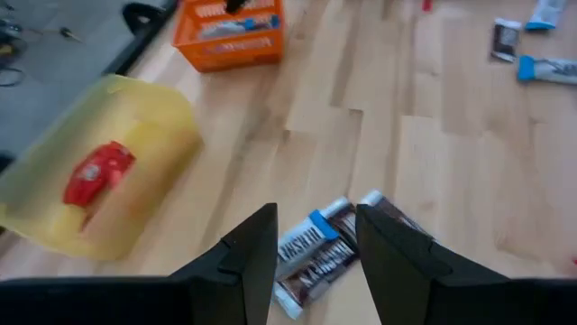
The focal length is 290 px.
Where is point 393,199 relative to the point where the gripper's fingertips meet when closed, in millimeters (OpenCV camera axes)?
(90, 15, 174)

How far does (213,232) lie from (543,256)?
0.29 meters

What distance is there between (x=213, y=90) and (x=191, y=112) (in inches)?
3.77

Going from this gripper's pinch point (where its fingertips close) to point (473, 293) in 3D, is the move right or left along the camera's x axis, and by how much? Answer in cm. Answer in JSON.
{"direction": "right", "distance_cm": 2.0}

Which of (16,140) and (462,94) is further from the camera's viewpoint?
(16,140)

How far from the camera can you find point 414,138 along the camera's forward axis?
0.32 meters

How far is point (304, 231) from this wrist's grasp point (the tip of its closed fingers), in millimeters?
162

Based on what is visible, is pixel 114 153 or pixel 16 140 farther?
pixel 16 140

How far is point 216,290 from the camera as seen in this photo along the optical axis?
43mm

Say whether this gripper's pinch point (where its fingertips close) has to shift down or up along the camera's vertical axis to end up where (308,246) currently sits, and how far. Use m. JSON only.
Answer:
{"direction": "down", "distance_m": 0.052}

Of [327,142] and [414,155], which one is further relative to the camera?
[327,142]

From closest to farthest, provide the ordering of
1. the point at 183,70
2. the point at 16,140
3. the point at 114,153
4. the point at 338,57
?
the point at 114,153, the point at 338,57, the point at 183,70, the point at 16,140

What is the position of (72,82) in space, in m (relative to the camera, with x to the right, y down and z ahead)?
(-1.423, -0.538, 1.882)

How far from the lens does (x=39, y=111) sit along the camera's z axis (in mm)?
1770

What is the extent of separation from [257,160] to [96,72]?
210.0 centimetres

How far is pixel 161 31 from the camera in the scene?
19.54 inches

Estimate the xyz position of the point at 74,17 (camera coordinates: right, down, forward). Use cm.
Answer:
(-176.3, -120.1, 235.1)

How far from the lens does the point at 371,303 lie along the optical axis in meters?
0.24

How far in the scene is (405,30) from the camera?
419mm

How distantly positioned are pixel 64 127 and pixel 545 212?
0.49 meters

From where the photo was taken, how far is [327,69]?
1.297 ft

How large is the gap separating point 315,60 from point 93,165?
0.31 meters

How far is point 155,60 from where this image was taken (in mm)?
458

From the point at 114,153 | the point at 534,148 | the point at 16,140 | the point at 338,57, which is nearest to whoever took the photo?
the point at 534,148

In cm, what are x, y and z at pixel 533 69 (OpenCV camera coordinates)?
(28.1, -11.2, 33.5)

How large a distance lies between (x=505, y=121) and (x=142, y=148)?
41.9cm

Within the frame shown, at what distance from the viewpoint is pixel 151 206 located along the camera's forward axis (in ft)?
1.00
